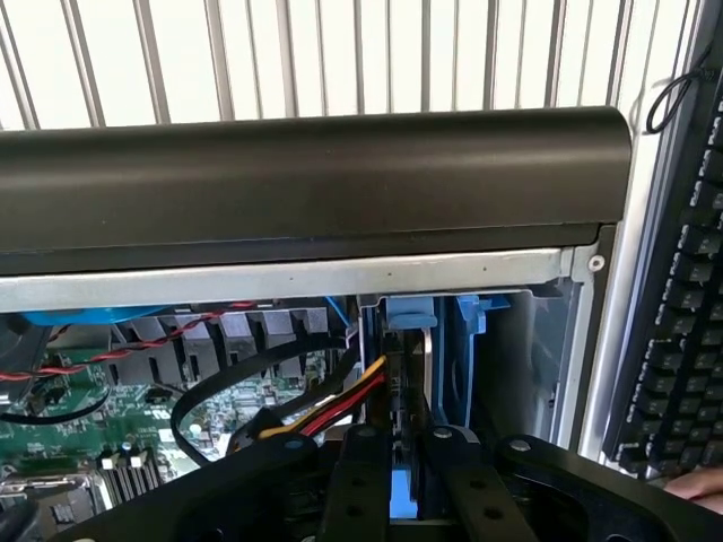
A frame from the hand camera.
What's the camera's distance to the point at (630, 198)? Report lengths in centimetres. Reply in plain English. 30.4 cm, roughly.
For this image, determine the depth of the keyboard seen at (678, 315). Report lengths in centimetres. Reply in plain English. About 29.6 cm.
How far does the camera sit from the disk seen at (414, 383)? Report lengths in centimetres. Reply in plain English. Roughly 16.4 cm from the viewpoint.
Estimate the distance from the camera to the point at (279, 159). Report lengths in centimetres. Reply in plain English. That's 11.9 cm.
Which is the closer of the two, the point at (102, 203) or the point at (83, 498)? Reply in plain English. The point at (102, 203).
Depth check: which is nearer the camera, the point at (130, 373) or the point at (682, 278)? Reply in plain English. The nearer one is the point at (130, 373).
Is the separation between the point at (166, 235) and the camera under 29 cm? yes
